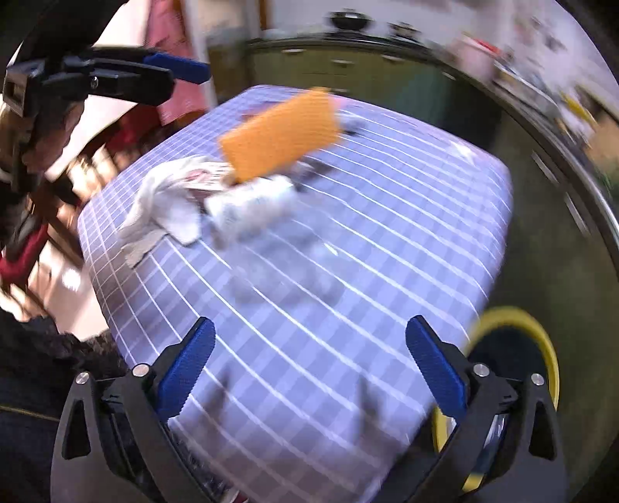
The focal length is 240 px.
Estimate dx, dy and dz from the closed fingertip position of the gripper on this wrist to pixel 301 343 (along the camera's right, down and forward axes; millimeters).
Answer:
(-5, 33, 49)

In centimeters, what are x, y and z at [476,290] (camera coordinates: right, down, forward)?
(17.2, 3.6, 19.4)

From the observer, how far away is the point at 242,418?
14.4 cm

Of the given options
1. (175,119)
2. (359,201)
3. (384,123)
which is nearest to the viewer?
(359,201)

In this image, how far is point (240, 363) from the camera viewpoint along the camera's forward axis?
0.555ft

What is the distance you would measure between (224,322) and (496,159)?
47.4cm

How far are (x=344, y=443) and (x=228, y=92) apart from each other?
1612 mm

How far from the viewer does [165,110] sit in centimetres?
93.4

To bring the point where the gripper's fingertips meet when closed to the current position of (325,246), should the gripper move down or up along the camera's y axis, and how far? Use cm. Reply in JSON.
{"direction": "up", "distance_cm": 4.4}

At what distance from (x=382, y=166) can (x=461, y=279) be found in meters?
0.18

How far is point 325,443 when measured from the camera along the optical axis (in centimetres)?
13.2

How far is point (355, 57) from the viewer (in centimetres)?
112.0

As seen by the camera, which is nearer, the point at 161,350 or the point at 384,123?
the point at 161,350

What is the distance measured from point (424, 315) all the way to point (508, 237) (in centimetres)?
20.9

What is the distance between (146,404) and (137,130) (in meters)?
1.75

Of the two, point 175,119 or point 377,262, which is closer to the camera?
point 377,262

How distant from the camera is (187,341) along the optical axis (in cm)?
8.3

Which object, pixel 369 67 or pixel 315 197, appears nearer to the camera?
pixel 315 197

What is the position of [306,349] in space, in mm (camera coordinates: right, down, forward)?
(1, 73, 176)

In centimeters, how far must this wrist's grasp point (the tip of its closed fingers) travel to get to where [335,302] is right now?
7.2

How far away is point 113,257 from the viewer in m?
0.23

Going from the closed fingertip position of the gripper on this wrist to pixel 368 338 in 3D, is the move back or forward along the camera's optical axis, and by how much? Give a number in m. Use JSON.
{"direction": "forward", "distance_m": 0.049}

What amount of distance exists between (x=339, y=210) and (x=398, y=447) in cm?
23.5

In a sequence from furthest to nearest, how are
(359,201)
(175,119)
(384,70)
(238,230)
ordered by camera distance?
(384,70) > (175,119) > (359,201) > (238,230)

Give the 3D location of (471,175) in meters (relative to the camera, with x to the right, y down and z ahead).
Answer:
(0.252, -0.120, 0.285)

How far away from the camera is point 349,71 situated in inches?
47.77

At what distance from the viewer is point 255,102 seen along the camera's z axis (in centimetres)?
45.2
